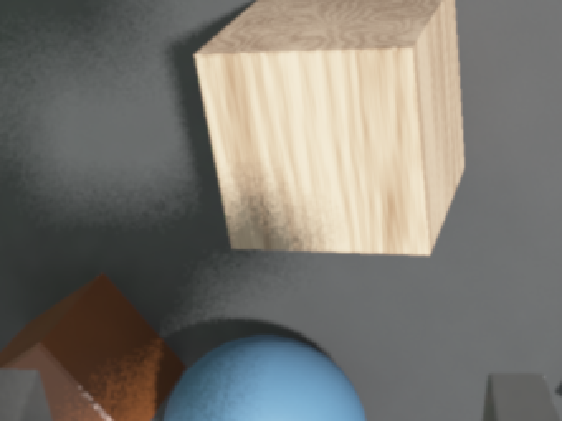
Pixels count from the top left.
Input: Camera-to-cube at <336, 119> range in inches?
Output: 10.1 inches
Input: Camera-to-surface at <215, 329> range in inches?
Output: 14.9 inches
Input: Camera-to-surface at <308, 193> range in inches?
Output: 10.6 inches
Input: Camera-to-surface at <95, 349> range in inches?
Output: 14.2 inches
Input: Camera-to-surface at <551, 377> range in inches?
Output: 13.4 inches
Input: Camera-to-surface at <544, 205> range in inches?
Output: 12.3 inches
Input: Guess how far the surface at <339, 255> is from the lens. I need it in inches.
Output: 13.6 inches
Input: The surface at <238, 284> and the cube at <336, 119>: distance in inches?
Output: 4.9 inches
